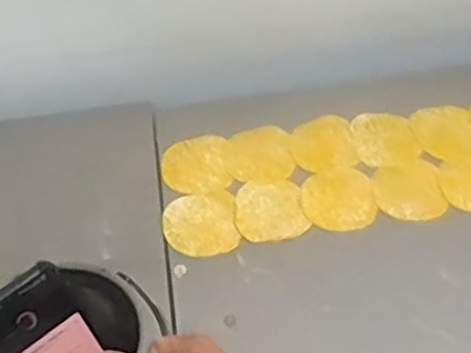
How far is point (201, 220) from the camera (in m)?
0.72
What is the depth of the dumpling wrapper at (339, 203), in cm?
74.3
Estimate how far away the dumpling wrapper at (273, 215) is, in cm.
73.1
